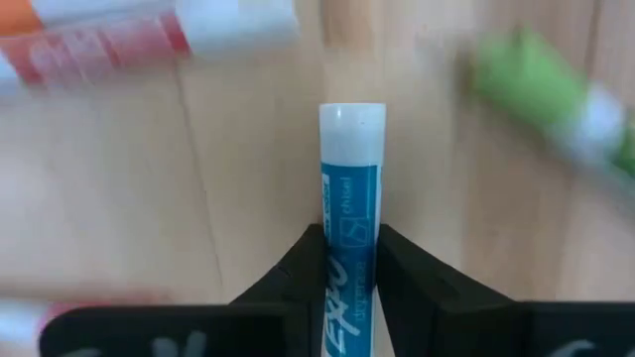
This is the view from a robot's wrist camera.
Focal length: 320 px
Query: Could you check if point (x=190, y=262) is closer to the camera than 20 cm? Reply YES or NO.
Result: YES
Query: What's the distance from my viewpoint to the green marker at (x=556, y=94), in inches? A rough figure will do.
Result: Approximately 3 in
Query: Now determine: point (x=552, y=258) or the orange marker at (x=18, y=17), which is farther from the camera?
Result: Point (x=552, y=258)
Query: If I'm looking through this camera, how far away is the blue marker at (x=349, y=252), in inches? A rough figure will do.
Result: Approximately 4 in
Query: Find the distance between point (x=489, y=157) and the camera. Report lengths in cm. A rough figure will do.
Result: Approximately 10 cm
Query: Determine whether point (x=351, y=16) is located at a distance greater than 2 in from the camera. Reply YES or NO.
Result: YES
